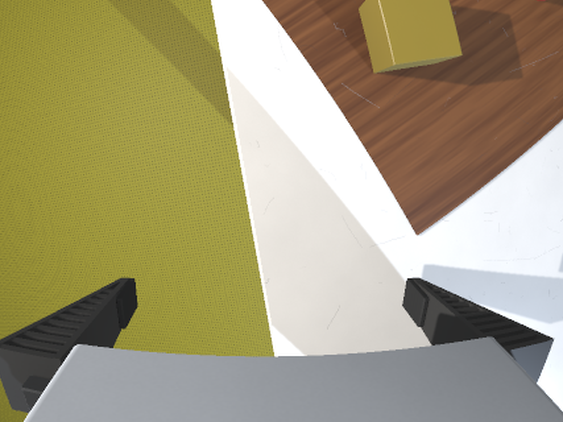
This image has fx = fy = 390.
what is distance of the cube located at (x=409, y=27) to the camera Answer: That's 16.7 cm.
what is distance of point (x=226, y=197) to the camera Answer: That's 115.9 cm.
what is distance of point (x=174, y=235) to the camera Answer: That's 118.4 cm.
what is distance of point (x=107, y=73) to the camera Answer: That's 105.6 cm.
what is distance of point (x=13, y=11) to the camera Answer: That's 98.2 cm.
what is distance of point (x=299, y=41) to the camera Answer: That's 20.4 cm.
